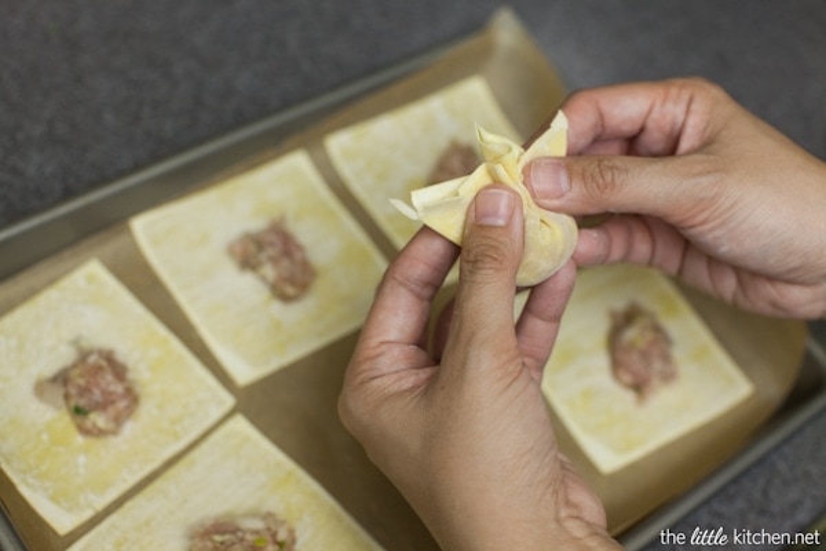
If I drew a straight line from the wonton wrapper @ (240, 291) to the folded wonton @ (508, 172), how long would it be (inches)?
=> Looks like 5.1 in.
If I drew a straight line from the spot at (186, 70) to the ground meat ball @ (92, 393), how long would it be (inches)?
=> Looks like 6.5 in.
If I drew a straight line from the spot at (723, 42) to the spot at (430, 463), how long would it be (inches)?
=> Looks like 13.5 in.
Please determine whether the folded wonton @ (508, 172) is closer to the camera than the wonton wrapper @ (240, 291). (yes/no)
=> Yes.
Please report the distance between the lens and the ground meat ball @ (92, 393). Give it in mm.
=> Somewhere near 445 mm.
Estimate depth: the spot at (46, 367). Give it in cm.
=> Roughly 44.7 cm.
